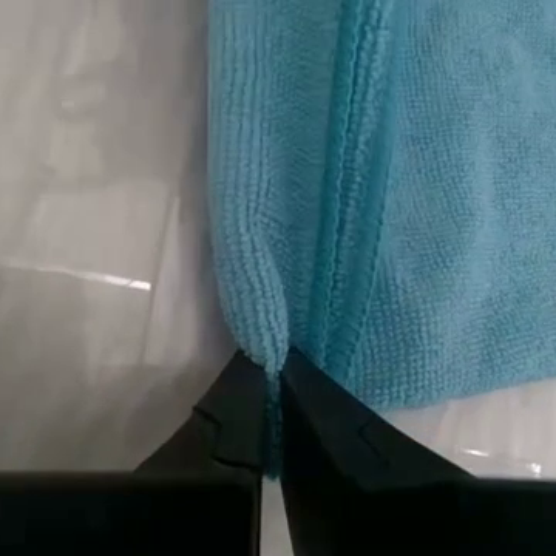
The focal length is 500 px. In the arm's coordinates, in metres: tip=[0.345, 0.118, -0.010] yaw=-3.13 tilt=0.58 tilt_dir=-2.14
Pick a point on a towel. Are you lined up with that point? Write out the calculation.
Towel: at (464, 144)
Spot straight below the gripper: (264, 364)
Offset right in the picture ≈ 0.061 m
Offset up in the picture ≈ 0.060 m
Picture right, in the arm's axes = (cos(yaw), sin(yaw)) = (cos(-3.13), sin(-3.13)) = (-1.000, -0.012)
Picture up, in the arm's axes = (-sin(yaw), cos(yaw)) = (0.012, -1.000)
Move = offset right × picture right + offset up × picture up = 0.061 × (-1.000, -0.012) + 0.060 × (0.012, -1.000) = (-0.060, -0.061) m
Goal = tip + move = (0.345, 0.118) + (-0.060, -0.061) = (0.285, 0.057) m
Distance to move = √((-0.060)² + (-0.061)²) = 0.086 m
Lined up (within 0.02 m)? 0.086 ≥ 0.02, so no
